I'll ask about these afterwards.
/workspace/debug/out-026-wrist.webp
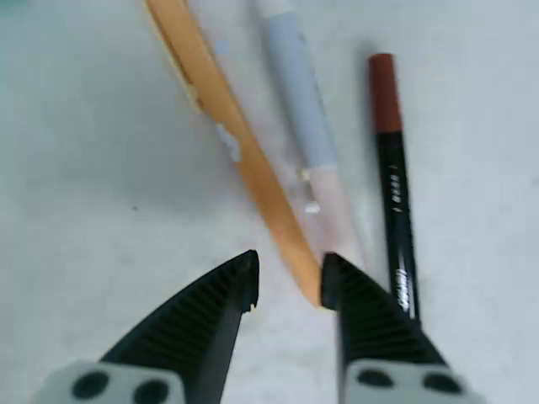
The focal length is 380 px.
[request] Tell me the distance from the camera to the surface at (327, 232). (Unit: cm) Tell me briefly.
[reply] The camera is 15.4 centimetres from the surface at (327, 232).
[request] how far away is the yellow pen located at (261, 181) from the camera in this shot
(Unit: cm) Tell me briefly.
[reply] Approximately 14.3 centimetres.
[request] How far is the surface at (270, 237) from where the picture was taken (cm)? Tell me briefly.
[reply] The camera is 15.4 centimetres from the surface at (270, 237).
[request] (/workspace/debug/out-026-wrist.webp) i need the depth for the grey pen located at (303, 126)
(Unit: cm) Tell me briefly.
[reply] The grey pen located at (303, 126) sits about 14.0 centimetres away.
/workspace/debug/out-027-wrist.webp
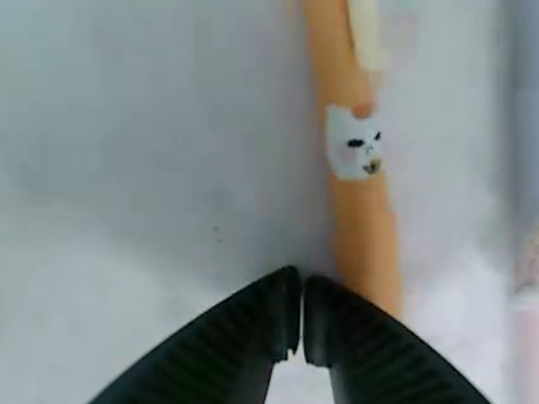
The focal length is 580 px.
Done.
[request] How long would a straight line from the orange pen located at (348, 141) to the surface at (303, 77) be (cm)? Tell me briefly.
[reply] Around 1.5 centimetres.
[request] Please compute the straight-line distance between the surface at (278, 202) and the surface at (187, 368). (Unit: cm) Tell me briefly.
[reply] Around 3.8 centimetres, point to point.
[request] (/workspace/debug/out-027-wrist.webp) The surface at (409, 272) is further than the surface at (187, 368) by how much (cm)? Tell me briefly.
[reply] Roughly 2.9 centimetres.
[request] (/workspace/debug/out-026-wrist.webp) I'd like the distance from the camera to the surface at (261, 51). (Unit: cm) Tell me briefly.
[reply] It's 13.7 centimetres away.
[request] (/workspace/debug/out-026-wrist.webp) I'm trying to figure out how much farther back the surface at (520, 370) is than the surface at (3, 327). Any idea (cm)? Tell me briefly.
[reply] Approximately 4.6 centimetres.
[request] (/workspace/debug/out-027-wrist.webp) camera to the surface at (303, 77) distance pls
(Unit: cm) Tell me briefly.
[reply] 11.0 centimetres or so.
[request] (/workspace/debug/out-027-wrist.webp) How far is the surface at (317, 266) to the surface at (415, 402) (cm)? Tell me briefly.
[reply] Looks like 4.3 centimetres.
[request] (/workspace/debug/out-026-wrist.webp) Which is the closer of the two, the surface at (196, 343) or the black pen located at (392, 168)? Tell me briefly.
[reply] The surface at (196, 343).
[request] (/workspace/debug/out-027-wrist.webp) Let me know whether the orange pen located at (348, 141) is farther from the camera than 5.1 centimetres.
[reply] yes
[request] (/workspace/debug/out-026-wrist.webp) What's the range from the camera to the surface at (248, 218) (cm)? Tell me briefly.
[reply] That's 15.0 centimetres.
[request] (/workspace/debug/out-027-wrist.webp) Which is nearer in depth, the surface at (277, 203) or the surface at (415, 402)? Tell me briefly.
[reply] The surface at (415, 402) is closer.
